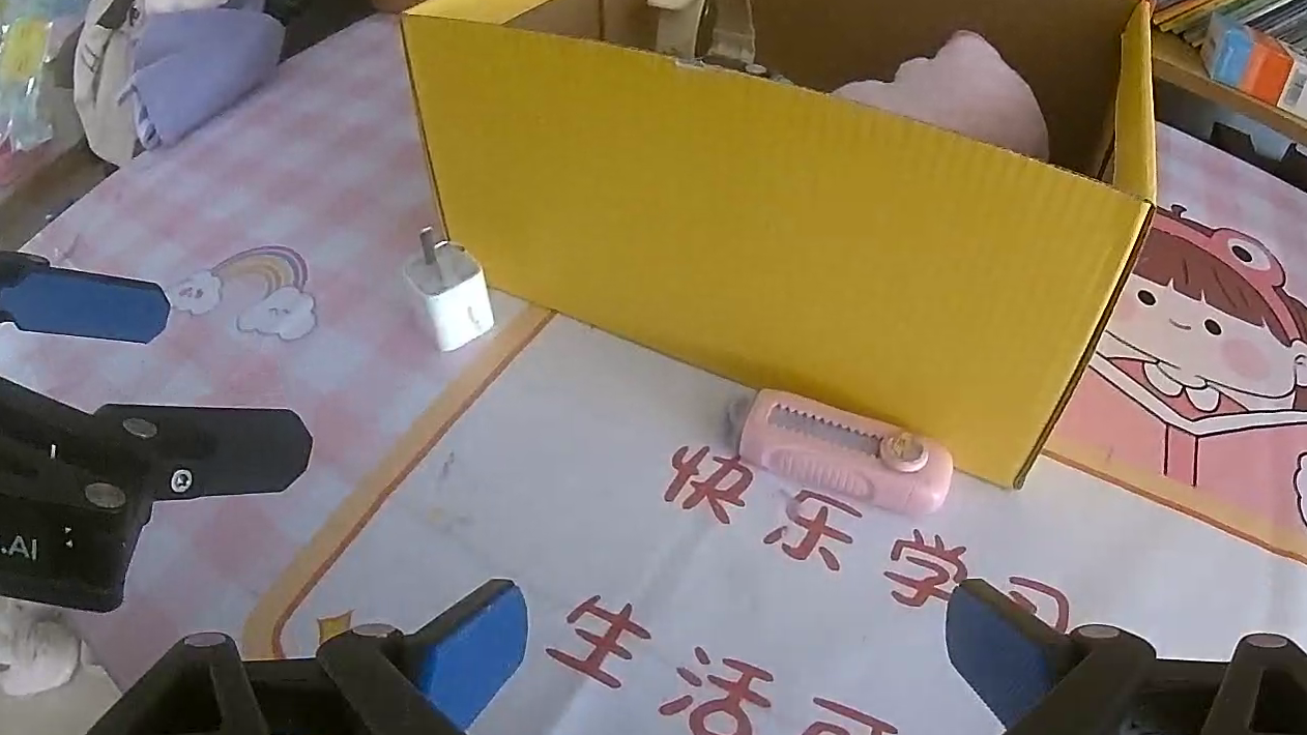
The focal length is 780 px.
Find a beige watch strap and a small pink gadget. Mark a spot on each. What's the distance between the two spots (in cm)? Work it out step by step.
Beige watch strap: at (675, 30), depth ≈ 33.3 cm
Small pink gadget: at (846, 453), depth ≈ 23.7 cm
Difference in the image plane ≈ 20.1 cm
Depth difference = 33.3 - 23.7 = 9.6 cm
Straight-line distance = √(difference in the image plane² + depth difference²) = √(20.1² + 9.6²) = 22.3 cm
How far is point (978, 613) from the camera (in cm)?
11.7
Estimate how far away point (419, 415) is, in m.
0.258
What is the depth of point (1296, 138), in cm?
41.6
